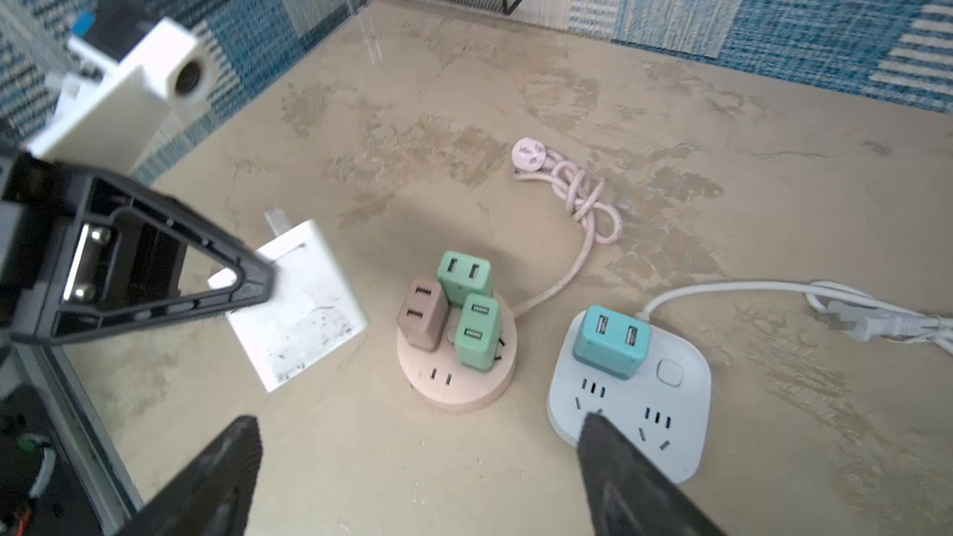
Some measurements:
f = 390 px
Suppose a hand presses on the camera-view left side of the white strip at [674, 420] and shoves it sideways; will the white strip at [674, 420] go toward the gripper or away from the gripper?

away from the gripper

If this photo were rotated a full 360 degrees, would the teal cube at [611, 340] end up to the right or left of the brown cube at [421, 312]?

right

If a robot misplaced the charger at [300, 312] onto the teal cube at [611, 340]'s location, which direction in the image fixes it, right or left?

left

Were this image turned on its side clockwise, would the brown cube at [421, 312] be shown above or below the white strip at [674, 420]?

above

